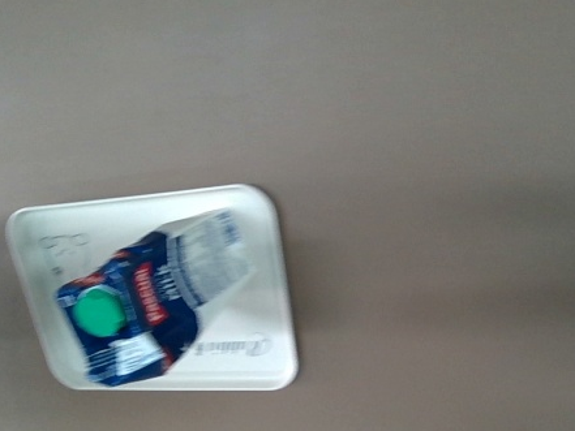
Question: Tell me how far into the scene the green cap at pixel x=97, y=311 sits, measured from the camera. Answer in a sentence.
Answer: Relative to the camera, the green cap at pixel x=97, y=311 sits at a depth of 13.8 inches.

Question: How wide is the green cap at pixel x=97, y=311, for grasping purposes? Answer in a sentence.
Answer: Edge to edge, the green cap at pixel x=97, y=311 spans 1.4 inches.

